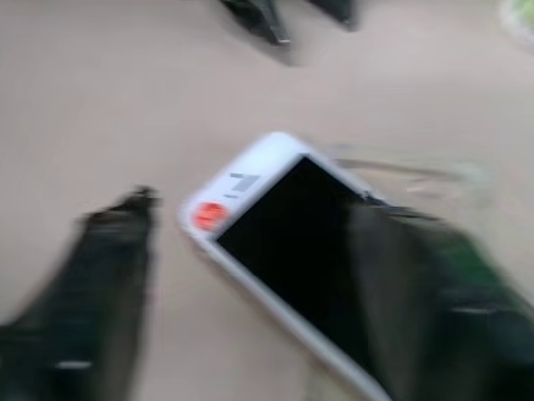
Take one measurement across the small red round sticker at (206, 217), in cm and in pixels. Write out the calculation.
True span ~ 1.2 cm
Edge pixels: (197, 227), (220, 204)
Span in the image = sqrt((220 - 197)**2 + (227 - 204)**2) = 33 px
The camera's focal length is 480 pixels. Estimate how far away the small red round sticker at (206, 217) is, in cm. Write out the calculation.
Depth = focal length * true span / span in the image = 480 * 1.2 / 33 = 17.5 cm
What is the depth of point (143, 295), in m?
0.083
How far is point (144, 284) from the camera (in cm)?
8.3
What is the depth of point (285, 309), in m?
0.151
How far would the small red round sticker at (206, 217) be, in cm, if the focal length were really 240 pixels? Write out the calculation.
Depth = focal length * true span / span in the image = 240 * 1.2 / 33 = 8.7 cm
